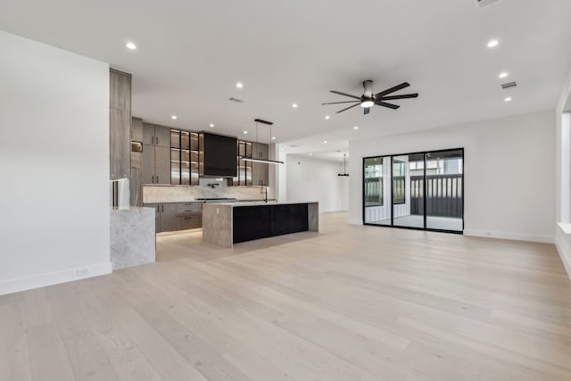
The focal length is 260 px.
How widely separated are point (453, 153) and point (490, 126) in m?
1.01

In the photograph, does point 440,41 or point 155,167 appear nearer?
point 440,41

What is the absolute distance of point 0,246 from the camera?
3.01 m

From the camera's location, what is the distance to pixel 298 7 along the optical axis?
2.64m

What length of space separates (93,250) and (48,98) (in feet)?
6.74

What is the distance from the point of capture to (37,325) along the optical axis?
7.63 ft

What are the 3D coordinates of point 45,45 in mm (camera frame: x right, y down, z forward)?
(-3044, -1830, 3314)

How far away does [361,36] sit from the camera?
3.11 meters

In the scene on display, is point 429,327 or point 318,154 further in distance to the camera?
point 318,154

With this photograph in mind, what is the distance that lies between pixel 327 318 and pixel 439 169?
6808 mm

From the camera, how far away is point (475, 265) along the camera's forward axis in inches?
163

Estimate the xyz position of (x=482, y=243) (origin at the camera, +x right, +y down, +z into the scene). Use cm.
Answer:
(444, 119, 591)

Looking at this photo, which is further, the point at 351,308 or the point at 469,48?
the point at 469,48

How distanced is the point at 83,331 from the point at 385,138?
28.3 ft

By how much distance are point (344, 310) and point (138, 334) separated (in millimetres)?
1836

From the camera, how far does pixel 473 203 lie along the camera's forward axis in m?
6.85

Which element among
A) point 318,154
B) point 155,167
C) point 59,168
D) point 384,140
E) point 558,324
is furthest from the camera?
point 318,154

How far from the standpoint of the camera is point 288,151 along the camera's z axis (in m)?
11.7

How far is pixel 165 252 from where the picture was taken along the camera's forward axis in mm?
5020

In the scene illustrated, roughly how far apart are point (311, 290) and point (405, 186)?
650 centimetres

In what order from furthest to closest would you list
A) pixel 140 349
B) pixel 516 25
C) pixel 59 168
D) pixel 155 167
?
1. pixel 155 167
2. pixel 59 168
3. pixel 516 25
4. pixel 140 349

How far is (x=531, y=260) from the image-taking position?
443cm

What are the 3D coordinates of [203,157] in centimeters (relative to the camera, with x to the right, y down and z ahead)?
(-243, -98, 780)
